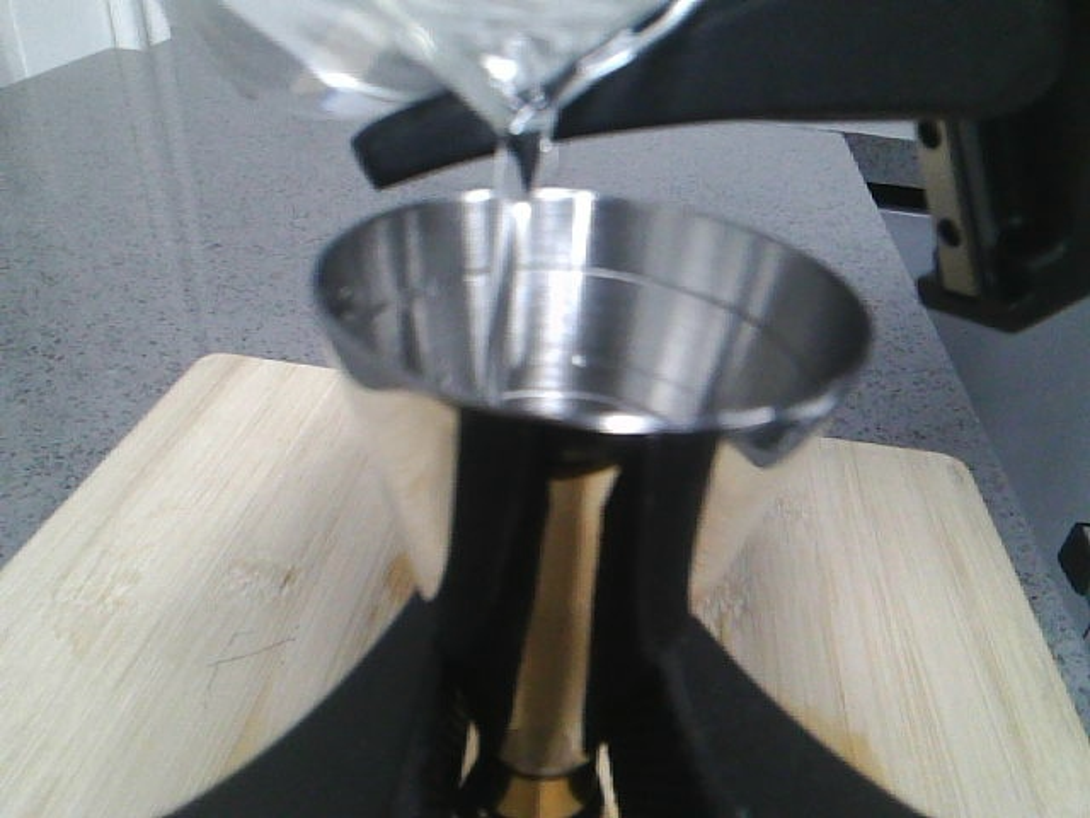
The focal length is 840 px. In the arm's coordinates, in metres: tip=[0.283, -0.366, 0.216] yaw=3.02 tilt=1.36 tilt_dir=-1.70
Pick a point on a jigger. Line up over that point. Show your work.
Jigger: pixel (588, 392)
Spot straight below the gripper: (543, 613)
Offset right in the image ≈ 0.004 m
Offset up in the image ≈ -0.001 m
Image right, in the arm's axes = (cos(yaw), sin(yaw)) = (cos(3.02), sin(3.02)) = (-0.993, 0.121)
Image up, in the arm's axes = (-sin(yaw), cos(yaw)) = (-0.121, -0.993)
Move = offset right × image right + offset up × image up = 0.004 × (-0.993, 0.121) + (-0.001) × (-0.121, -0.993) = (-0.004, 0.001) m
Goal = tip + move = (0.283, -0.366) + (-0.004, 0.001) = (0.279, -0.365) m
Length of the move = √((-0.004)² + 0.001²) = 0.004 m
Lined up already (within 0.02 m)? 0.004 < 0.02, so yes
